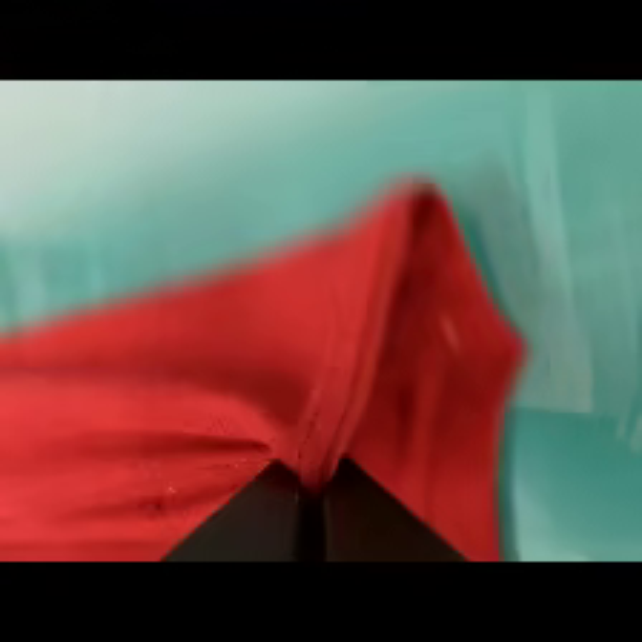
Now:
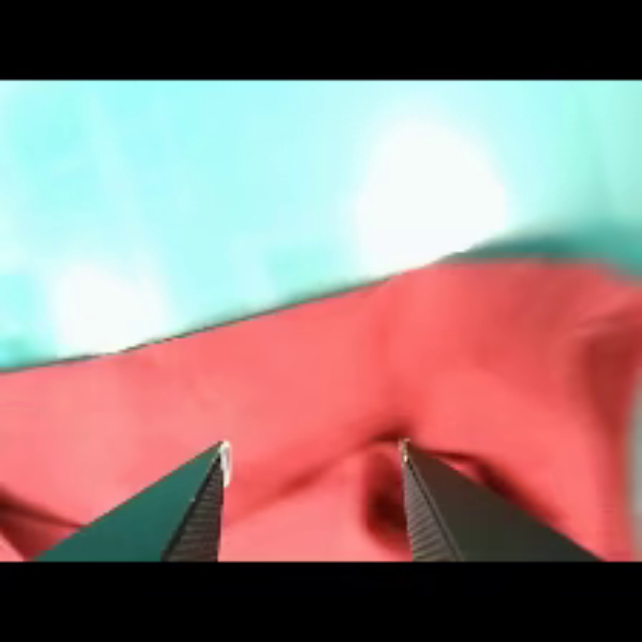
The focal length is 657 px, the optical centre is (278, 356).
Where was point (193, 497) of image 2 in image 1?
on the gripper
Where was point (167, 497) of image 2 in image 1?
on the gripper
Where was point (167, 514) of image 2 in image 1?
on the gripper
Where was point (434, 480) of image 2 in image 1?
on the gripper
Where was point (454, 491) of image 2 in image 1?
on the gripper
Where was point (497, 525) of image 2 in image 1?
on the gripper
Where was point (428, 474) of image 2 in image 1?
on the gripper
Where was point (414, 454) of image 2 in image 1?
on the gripper
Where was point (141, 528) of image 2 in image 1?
on the gripper
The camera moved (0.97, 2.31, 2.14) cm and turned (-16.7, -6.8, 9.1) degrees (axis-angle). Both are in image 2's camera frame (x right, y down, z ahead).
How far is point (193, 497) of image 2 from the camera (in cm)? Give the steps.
Match in image 1: it moves with the camera, so can't triangulate
Depth by eye ≈ 13.4 cm
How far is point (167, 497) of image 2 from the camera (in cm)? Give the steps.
Match in image 1: it moves with the camera, so can't triangulate
Depth by eye ≈ 13.1 cm
